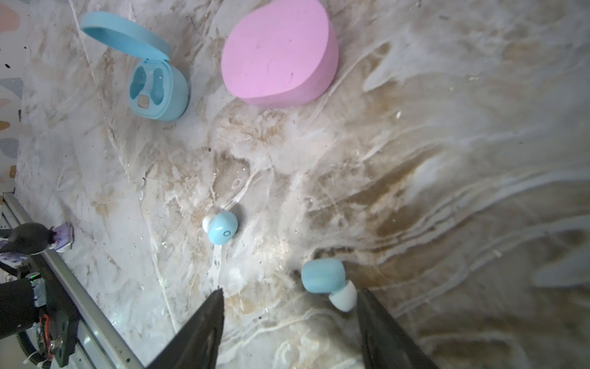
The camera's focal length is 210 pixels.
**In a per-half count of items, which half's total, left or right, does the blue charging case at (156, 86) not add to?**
right

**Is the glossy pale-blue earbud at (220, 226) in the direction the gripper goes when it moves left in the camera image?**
yes

